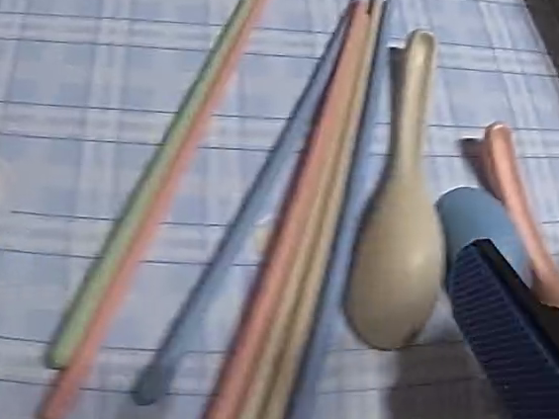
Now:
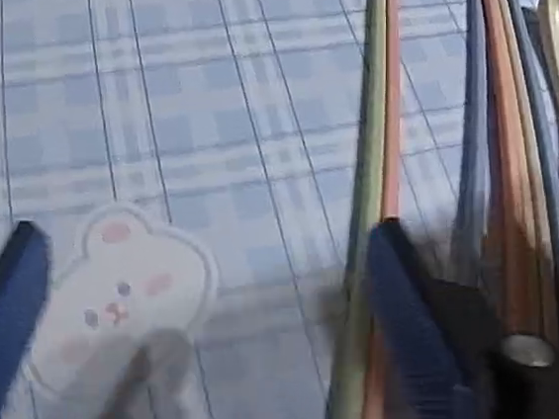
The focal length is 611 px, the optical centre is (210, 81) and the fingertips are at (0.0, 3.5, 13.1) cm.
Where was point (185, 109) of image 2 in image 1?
[39, 74]
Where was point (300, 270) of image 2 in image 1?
[78, 213]
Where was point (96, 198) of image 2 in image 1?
out of view
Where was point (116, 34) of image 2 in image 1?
[12, 11]
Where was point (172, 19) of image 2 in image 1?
[59, 7]
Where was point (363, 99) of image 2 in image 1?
[187, 95]
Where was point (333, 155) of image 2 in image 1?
[142, 133]
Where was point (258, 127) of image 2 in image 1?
[90, 99]
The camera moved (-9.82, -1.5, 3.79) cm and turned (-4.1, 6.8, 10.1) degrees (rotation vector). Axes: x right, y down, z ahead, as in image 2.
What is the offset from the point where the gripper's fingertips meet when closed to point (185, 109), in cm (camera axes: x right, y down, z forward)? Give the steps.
Same point in image 1: (39, 74)
Lens distortion: small
With the camera's turn undone = (39, 74) rotated by (4.1, -6.8, -10.1) degrees = (-45, 67)
Parallax in x = -45 − 185 = -230 px
Pixels from centre = -45 − 210 = -255 px
Depth = (focal length × move right − pixels from centre × move ahead) / parallax = (611 × (-9.82) − (-255) × 3.79) / (-230) = (-6000.02 − (-966.45)) / (-230) = -5033.57 / (-230) = 21.9 cm
Right of the camera = (x − centre x) × depth / focal length = (185 − 210) × 21.9 / 611 = -0.9 cm
Down from the camera = (y − centre y) × depth / focal length = (109 − 81) × 21.9 / 611 = 1.0 cm
From the fingertips = (right, down, depth) − fingertips = (-0.9, 1.0, 21.9) − (0.0, 3.5, 13.1) = (-0.9, -2.5, 8.8) cm
If I closed now, would that point be between the fingertips? no
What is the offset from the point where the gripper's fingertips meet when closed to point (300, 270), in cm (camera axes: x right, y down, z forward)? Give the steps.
Same point in image 1: (78, 213)
Lens distortion: small
With the camera's turn undone = (78, 213) rotated by (4.1, -6.8, -10.1) degrees = (25, 199)
Parallax in x = 25 − 300 = -275 px
Pixels from centre = 25 − 210 = -185 px
Depth = (focal length × move right − pixels from centre × move ahead) / parallax = (611 × (-9.82) − (-185) × 3.79) / (-275) = (-6000.02 − (-701.15)) / (-275) = -5298.87 / (-275) = 19.3 cm
Right of the camera ≈ 3.0 cm
Down from the camera ≈ 6.2 cm
From the fingertips = (right, down, depth) − fingertips = (3.0, 6.2, 19.3) − (0.0, 3.5, 13.1) = (3.0, 2.7, 6.2) cm
If I closed now, would that point be between the fingertips? no
